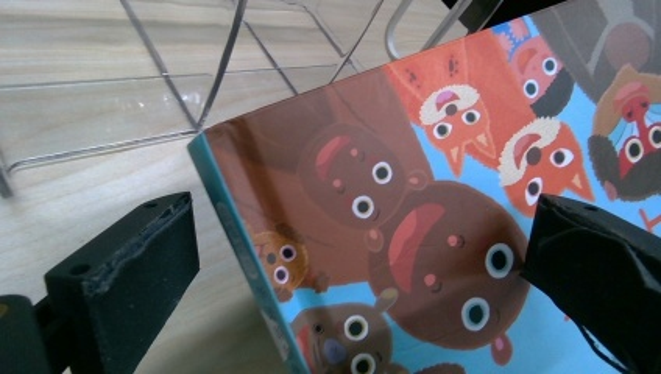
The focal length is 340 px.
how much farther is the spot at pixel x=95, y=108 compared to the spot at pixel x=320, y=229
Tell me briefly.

Around 0.074 metres deeper.

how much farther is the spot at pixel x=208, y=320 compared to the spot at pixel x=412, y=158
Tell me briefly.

Around 0.045 metres deeper.

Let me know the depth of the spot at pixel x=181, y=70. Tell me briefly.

Roughly 0.195 metres.

